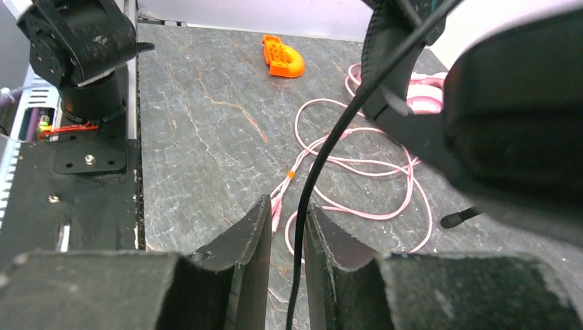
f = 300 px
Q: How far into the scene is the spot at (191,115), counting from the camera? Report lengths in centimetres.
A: 42.4
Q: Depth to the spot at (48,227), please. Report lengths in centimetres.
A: 28.5
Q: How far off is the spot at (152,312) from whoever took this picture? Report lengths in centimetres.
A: 3.0
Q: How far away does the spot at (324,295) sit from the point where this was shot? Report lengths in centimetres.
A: 6.1
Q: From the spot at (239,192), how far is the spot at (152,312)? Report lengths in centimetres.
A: 34.4
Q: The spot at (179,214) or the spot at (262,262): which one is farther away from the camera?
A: spot at (179,214)
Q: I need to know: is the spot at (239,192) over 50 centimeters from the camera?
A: no
